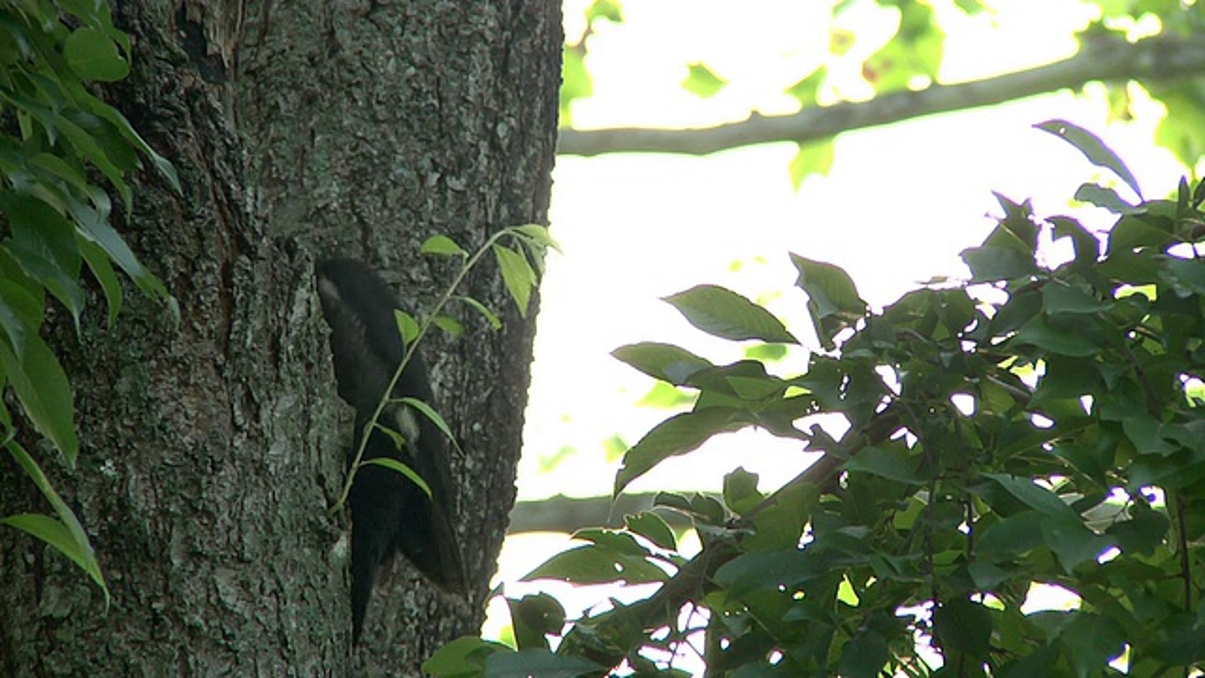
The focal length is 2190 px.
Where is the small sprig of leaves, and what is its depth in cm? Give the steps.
Pixel: (411, 330)
Endpoints: (332, 511), (524, 225)
Apparent size = sqrt((524 - 332)^2 + (511 - 225)^2) = 344 px
Physical size ≈ 29.9 cm
Depth = focal length * physical size / apparent size = 2190 * 29.9 / 344 = 190.4 cm
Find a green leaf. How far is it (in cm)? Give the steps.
Pixel: (597, 567)
Endpoints: (520, 579), (667, 575)
Apparent size = sqrt((667 - 520)^2 + (579 - 575)^2) = 147 px
Physical size ≈ 11.2 cm
Depth = focal length * physical size / apparent size = 2190 * 11.2 / 147 = 166.9 cm
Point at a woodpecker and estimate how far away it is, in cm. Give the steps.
Pixel: (418, 451)
Endpoints: (347, 258), (433, 582)
Apparent size = sqrt((433 - 347)^2 + (582 - 258)^2) = 335 px
Physical size ≈ 30.1 cm
Depth = focal length * physical size / apparent size = 2190 * 30.1 / 335 = 196.8 cm
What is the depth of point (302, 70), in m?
2.128
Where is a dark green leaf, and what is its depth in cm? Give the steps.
Pixel: (1034, 496)
Endpoints: (985, 473), (1077, 518)
Apparent size = sqrt((1077 - 985)^2 + (518 - 473)^2) = 102 px
Physical size ≈ 6.8 cm
Depth = focal length * physical size / apparent size = 2190 * 6.8 / 102 = 146.0 cm
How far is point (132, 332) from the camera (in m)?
1.743
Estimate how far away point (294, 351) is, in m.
1.814
